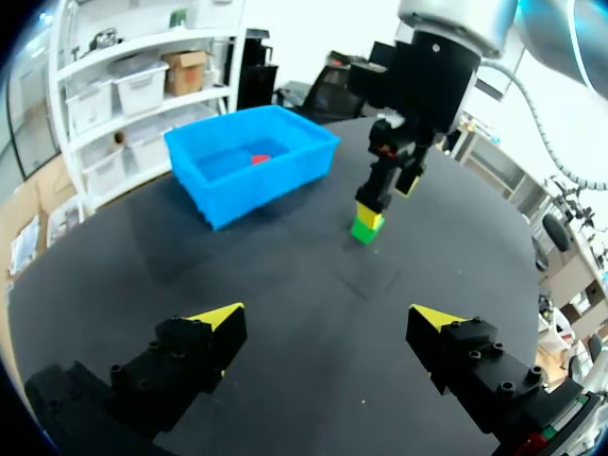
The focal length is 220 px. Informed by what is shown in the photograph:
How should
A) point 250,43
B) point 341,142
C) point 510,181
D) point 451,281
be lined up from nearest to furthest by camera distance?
point 451,281
point 341,142
point 250,43
point 510,181

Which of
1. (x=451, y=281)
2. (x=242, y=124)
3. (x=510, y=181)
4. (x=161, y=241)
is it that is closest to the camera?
(x=161, y=241)

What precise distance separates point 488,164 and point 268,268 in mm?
2937

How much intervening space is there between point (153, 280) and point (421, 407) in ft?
1.02

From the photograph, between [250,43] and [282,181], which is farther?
[250,43]

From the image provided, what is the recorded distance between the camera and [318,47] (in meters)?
1.78

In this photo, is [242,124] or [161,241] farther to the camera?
[242,124]

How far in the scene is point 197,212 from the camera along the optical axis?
0.28m

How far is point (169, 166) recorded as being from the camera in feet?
4.01

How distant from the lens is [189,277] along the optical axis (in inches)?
8.38

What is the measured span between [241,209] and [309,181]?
13.0cm

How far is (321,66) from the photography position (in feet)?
6.60

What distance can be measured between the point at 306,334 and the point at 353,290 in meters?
0.07

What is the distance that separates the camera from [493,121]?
1.76 metres

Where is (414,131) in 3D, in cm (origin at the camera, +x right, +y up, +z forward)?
(8.7, 7.8, 15.3)

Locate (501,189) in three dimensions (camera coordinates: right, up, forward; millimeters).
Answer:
(2311, 453, 1863)

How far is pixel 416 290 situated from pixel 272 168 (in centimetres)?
23.6

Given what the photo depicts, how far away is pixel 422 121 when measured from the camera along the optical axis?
14.2cm

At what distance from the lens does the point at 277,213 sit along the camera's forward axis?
299 mm

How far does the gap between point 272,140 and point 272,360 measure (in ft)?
1.27

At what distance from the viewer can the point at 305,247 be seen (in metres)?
0.27

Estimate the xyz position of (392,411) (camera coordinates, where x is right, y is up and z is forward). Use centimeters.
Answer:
(7.9, -17.8, 14.9)

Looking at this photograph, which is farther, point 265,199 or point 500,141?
point 500,141
